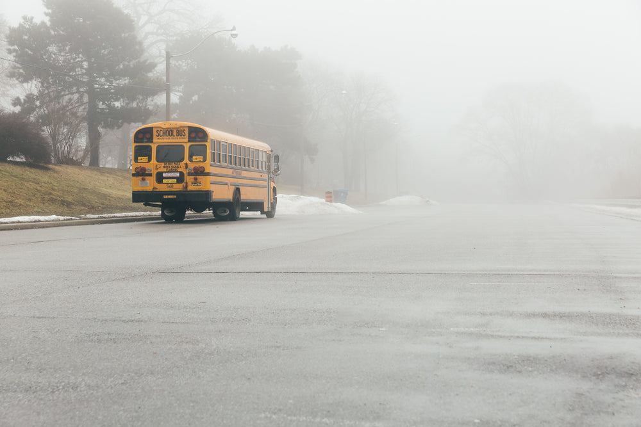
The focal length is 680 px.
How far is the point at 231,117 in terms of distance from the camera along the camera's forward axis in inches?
2338

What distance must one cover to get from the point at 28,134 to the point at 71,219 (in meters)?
6.55

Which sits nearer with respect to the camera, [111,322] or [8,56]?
[111,322]

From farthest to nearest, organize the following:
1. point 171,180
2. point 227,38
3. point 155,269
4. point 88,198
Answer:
point 227,38 → point 88,198 → point 171,180 → point 155,269

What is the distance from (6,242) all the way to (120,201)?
14.1 meters

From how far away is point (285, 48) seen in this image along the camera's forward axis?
69750 mm

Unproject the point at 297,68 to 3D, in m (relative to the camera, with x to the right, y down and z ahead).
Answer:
(-2.65, -16.90, 78.75)

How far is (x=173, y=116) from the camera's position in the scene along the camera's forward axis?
58.3 metres

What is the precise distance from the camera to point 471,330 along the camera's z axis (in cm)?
535

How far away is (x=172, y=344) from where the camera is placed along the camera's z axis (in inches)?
196

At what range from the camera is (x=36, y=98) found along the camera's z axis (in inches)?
1494

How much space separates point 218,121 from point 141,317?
5035 cm

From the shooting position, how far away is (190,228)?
20109 millimetres

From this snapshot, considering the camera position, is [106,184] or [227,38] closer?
[106,184]

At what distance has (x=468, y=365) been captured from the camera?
428 centimetres

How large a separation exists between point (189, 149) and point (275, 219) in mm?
5959

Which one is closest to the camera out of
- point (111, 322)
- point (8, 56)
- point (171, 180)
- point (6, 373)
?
point (6, 373)

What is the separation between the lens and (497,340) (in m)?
4.99

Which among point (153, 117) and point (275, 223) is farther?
point (153, 117)

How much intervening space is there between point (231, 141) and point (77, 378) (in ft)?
66.9

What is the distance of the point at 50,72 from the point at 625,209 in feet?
105

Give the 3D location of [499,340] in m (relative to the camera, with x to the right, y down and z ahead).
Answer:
(1.32, 0.94, 4.99)

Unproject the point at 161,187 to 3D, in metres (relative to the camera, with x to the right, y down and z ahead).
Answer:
(-5.21, -0.84, 22.08)
